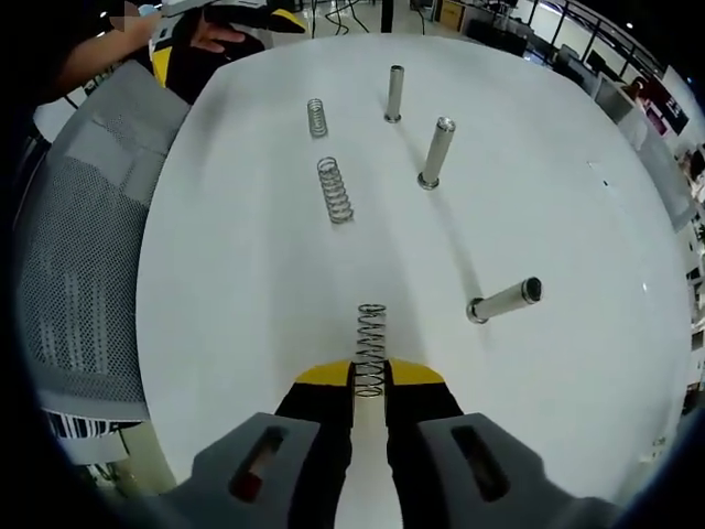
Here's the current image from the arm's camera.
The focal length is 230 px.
Operator: From the camera, how far is the surface at (x=305, y=219)?
a: 16 centimeters
b: 101 centimeters
c: 29 centimeters
d: 54 centimeters
Robot: a: 16 centimeters
Operator: From the camera, how far is the surface at (x=213, y=255)?
a: 51 centimeters
b: 15 centimeters
c: 27 centimeters
Robot: b: 15 centimeters
Operator: Is the surface at (x=191, y=138) or is the surface at (x=345, y=244) the farther one from the camera?
a: the surface at (x=345, y=244)
b: the surface at (x=191, y=138)
Robot: b: the surface at (x=191, y=138)
Operator: The surface at (x=369, y=345) and the surface at (x=305, y=219): distance?
a: 9 centimeters
b: 15 centimeters
Robot: a: 9 centimeters
